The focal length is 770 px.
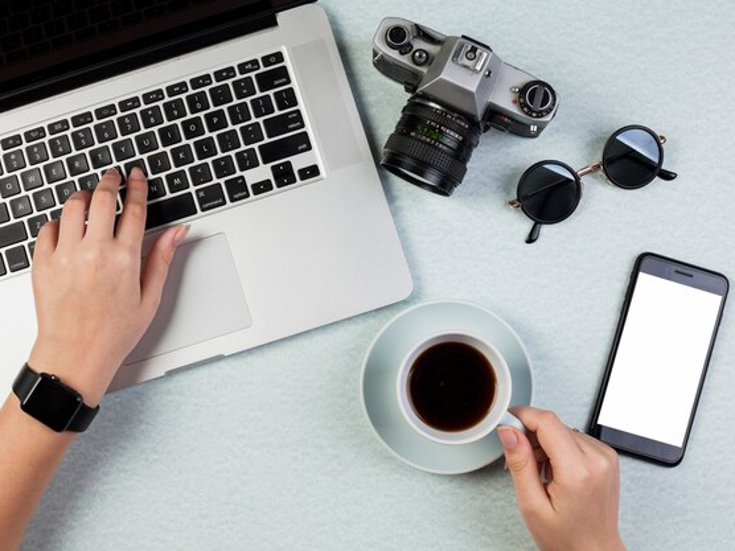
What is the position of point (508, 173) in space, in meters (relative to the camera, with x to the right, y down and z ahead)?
(0.14, -0.10, 0.79)

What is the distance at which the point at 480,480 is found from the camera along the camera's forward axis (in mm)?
766

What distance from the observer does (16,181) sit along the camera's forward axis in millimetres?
750

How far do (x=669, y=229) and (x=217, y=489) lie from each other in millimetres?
526

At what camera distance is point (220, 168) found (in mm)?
739

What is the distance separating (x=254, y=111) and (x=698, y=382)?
1.67 feet

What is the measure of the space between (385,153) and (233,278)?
0.62 feet

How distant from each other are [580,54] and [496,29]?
0.09 m

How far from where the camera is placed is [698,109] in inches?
31.0

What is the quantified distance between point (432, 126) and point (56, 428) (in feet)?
1.47

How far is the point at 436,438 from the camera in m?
0.68

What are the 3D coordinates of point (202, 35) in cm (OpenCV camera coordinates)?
(-16, -23, 75)

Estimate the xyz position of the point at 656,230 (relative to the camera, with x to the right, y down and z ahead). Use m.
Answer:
(0.29, -0.05, 0.78)

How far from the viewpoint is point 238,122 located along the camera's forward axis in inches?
29.2

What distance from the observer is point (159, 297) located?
0.74m

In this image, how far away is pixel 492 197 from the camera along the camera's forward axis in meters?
0.78

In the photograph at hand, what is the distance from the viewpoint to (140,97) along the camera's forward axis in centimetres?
75

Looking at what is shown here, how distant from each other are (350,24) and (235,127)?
170mm
